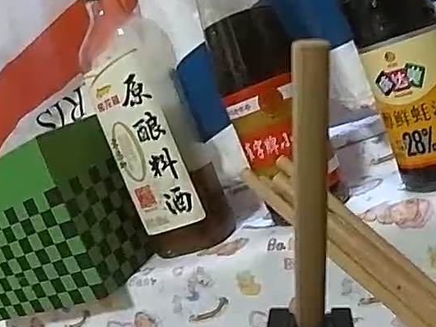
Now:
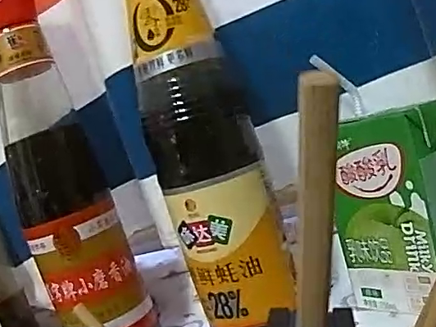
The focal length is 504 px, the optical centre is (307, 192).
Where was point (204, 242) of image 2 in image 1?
[401, 87]
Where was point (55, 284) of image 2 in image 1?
[257, 141]
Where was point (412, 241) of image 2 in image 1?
out of view
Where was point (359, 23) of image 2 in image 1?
out of view
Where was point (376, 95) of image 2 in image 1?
out of view
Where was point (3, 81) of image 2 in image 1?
out of view
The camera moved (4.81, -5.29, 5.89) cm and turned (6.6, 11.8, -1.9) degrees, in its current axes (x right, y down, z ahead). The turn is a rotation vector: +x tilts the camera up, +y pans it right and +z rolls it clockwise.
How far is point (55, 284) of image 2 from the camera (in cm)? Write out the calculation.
In image 1: (257, 141)
Lens distortion: too large to triangulate
Depth by eye ≈ 27.0 cm
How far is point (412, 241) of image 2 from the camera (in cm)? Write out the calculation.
In image 1: out of view, so can't triangulate
Depth by eye ≈ 24.6 cm
